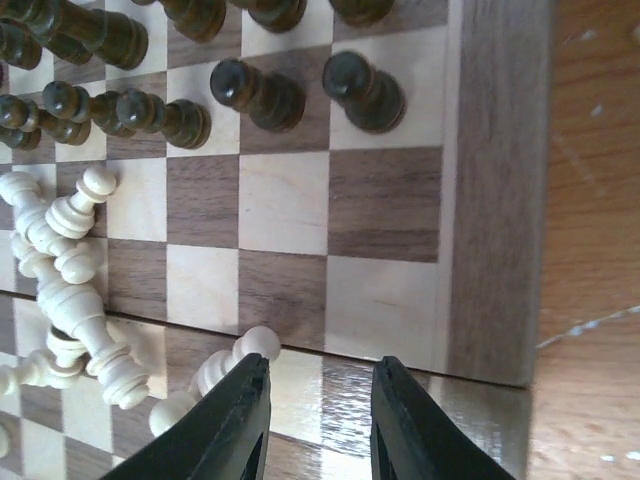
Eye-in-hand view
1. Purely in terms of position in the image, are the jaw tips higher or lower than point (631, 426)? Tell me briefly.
The jaw tips are higher in the image.
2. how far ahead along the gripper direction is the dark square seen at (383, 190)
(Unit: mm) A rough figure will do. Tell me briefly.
Around 29mm forward.
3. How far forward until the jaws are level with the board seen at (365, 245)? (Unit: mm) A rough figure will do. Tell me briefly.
The board seen at (365, 245): 25mm.
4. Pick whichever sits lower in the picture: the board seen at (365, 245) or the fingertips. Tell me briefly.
In the picture, the fingertips appear lower than the board seen at (365, 245).
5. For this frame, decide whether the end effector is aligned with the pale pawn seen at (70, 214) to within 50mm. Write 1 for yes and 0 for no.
0
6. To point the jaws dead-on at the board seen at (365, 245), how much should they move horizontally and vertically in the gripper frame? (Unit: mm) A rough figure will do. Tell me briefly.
11mm right and 22mm up.
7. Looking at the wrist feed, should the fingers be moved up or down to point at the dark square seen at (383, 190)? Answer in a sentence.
The answer is up.
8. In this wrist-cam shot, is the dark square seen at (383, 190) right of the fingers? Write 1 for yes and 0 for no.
1
